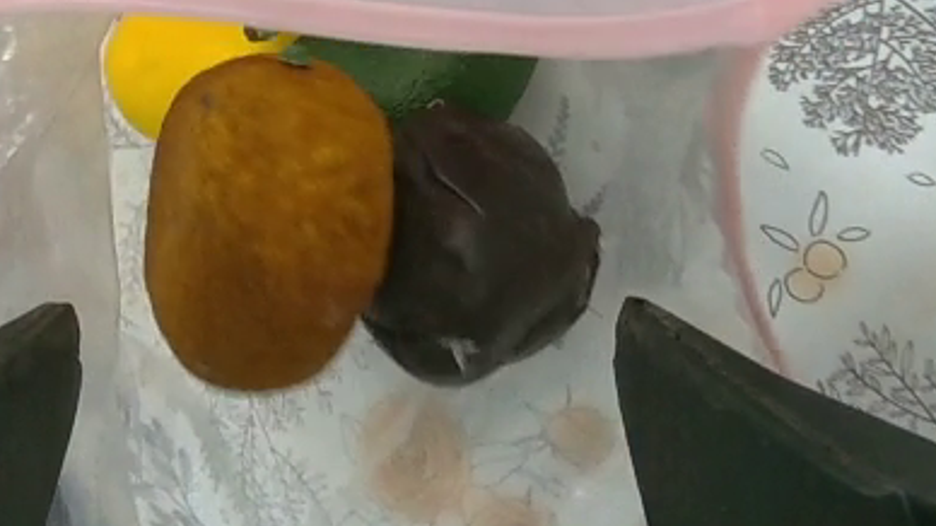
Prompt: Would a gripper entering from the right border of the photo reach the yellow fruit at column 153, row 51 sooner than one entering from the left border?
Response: no

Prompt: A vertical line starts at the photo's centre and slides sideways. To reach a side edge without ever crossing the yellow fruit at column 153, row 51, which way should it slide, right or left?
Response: right

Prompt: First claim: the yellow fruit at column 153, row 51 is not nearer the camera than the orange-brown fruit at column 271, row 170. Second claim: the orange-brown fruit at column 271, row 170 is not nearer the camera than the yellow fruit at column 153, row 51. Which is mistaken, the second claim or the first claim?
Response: the second claim

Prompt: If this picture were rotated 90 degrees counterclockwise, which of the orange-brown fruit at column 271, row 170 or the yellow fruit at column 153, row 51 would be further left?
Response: the yellow fruit

